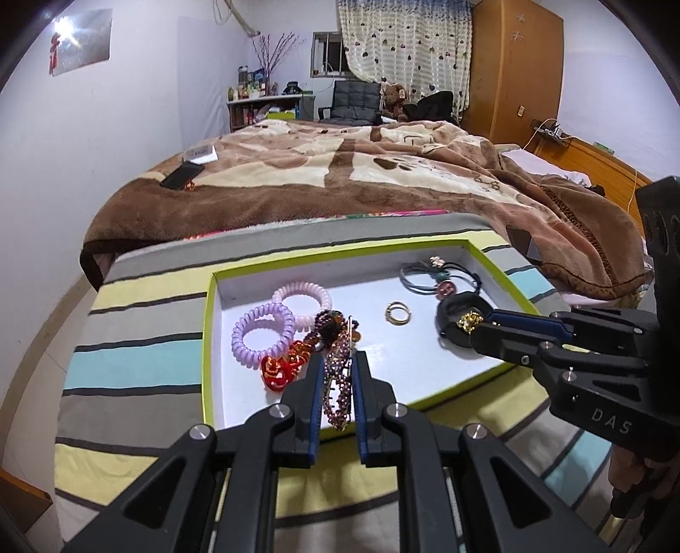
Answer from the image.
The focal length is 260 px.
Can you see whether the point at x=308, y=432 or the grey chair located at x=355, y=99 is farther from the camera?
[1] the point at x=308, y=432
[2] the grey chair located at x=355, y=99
[2] the grey chair located at x=355, y=99

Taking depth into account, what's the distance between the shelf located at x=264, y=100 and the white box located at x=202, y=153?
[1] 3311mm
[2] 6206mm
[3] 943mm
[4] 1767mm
[4] 1767mm

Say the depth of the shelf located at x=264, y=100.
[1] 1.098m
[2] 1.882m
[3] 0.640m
[2] 1.882m

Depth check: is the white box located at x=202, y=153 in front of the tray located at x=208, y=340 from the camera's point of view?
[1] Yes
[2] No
[2] No

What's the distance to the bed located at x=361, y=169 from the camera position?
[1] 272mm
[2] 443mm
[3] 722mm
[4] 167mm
[3] 722mm

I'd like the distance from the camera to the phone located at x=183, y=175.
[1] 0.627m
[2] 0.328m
[1] 0.627m

